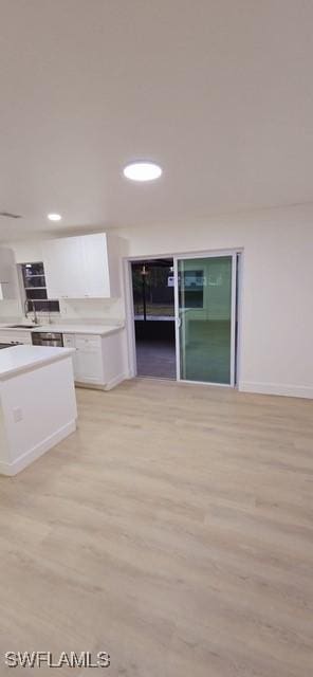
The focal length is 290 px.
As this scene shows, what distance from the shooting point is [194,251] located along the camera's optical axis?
395 centimetres

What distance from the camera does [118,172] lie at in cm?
228

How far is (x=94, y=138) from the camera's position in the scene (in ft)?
5.70

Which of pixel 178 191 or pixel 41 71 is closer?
pixel 41 71

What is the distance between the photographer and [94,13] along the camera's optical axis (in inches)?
37.2

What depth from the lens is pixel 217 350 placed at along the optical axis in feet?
14.2

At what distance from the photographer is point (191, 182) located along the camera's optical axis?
101 inches

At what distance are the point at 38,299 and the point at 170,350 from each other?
2899mm

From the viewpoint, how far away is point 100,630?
4.22 ft

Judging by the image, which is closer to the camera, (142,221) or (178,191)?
(178,191)

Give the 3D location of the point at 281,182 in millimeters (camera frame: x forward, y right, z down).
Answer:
(2621, 1145, -1425)

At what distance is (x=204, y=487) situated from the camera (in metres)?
2.18

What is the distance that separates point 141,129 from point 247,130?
25.0 inches

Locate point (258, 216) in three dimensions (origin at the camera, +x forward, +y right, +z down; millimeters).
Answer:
(3570, 1270, -1520)

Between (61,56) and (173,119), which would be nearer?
(61,56)

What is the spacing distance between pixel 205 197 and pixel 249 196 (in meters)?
0.46

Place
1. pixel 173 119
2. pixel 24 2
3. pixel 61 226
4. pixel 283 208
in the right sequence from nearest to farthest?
1. pixel 24 2
2. pixel 173 119
3. pixel 283 208
4. pixel 61 226

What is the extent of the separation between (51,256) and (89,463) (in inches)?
127

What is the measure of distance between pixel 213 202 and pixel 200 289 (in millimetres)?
1229

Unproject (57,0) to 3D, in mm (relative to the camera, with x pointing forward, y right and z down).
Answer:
(896, -309, -1055)

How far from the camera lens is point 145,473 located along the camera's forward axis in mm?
2363

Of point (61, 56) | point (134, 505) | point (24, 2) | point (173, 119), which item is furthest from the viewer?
point (134, 505)

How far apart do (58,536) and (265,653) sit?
122 cm
